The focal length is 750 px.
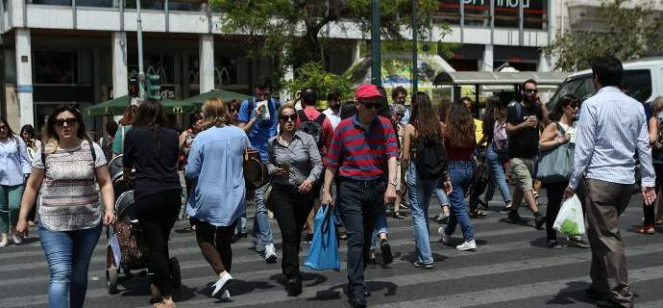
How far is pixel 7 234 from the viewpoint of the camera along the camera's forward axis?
1055 cm

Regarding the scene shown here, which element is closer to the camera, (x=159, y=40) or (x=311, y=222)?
(x=311, y=222)

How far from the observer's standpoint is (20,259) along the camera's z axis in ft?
30.4

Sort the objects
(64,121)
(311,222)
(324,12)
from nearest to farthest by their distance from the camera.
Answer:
(64,121) → (311,222) → (324,12)

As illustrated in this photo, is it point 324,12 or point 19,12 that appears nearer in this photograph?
point 324,12

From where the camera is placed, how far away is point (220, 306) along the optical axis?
6.37 m

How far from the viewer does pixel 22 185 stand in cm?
1072

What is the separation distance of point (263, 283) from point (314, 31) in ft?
44.6

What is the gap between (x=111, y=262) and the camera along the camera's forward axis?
6.88 m

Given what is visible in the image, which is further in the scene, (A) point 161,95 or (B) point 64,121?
(A) point 161,95

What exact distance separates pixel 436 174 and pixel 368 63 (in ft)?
49.9

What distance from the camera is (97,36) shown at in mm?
33969

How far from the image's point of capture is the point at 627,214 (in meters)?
11.4

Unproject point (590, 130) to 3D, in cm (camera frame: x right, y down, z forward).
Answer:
(197, -18, 575)

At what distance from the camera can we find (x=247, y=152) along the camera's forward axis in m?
6.70

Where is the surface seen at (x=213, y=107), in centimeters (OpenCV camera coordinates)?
(-100, -40, 643)

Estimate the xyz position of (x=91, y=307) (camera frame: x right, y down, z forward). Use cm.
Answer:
(-205, 131, 644)

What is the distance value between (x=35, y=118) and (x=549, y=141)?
3029 centimetres

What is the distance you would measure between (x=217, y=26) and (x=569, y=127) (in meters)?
25.7

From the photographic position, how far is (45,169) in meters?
5.33

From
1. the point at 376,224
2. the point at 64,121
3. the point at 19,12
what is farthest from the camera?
the point at 19,12

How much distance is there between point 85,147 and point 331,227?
211cm

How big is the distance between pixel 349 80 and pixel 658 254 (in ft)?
45.4
